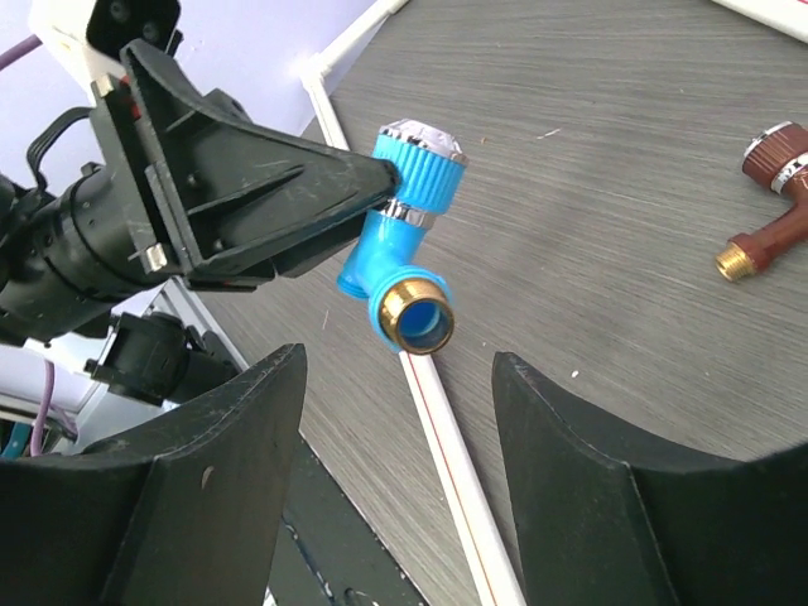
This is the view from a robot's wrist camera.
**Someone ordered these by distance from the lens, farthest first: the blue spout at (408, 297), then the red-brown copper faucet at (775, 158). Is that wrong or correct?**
wrong

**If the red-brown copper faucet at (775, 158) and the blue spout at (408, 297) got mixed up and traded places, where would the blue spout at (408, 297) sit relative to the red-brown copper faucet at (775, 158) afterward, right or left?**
right

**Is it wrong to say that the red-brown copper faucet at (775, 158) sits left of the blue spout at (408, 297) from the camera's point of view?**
yes

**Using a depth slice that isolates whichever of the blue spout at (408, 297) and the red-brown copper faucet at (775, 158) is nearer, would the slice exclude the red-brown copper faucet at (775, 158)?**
yes

